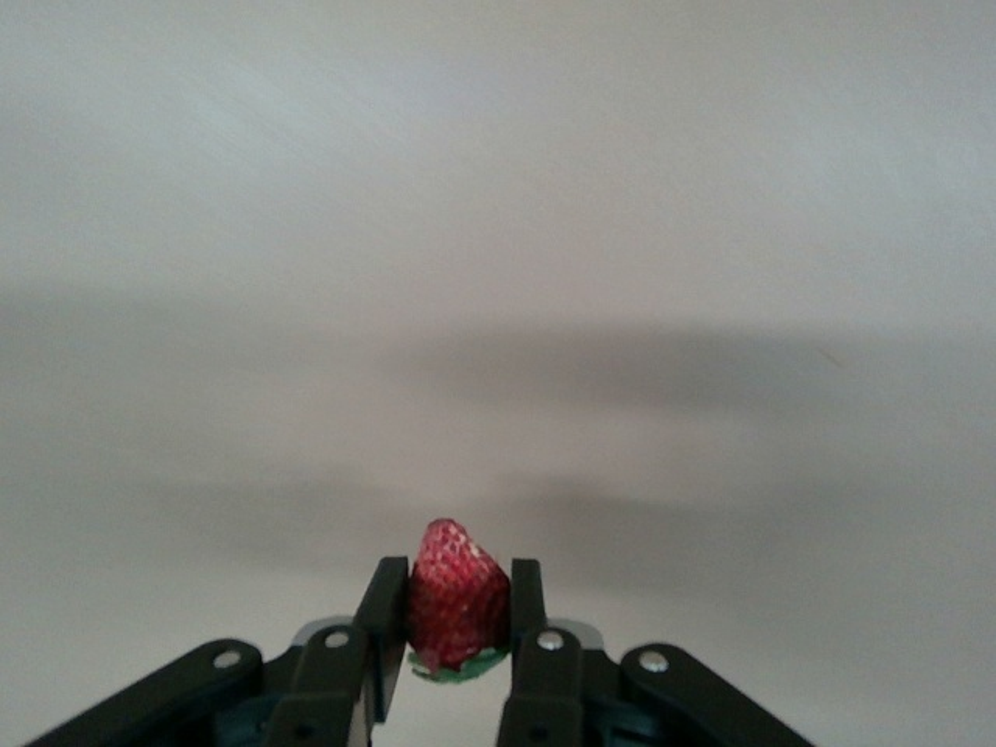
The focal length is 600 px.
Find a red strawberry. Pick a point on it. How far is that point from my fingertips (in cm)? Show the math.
Where the fingertips would meet: pixel (462, 595), depth ≈ 16.4 cm
Red strawberry: pixel (458, 590), depth ≈ 14.2 cm
Ahead = object depth - fingertip depth = 14.2 - 16.4 = -2.2 cm
Right of the fingertips ≈ 0.0 cm
Down from the fingertips ≈ -0.9 cm
Straight-line distance = √(ahead² + right² + down²) = √((-2.2)² + 0.0² + (-0.9)²) = 2.4 cm
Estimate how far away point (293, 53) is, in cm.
20.4
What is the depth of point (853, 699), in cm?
25.8
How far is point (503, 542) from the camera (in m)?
0.243
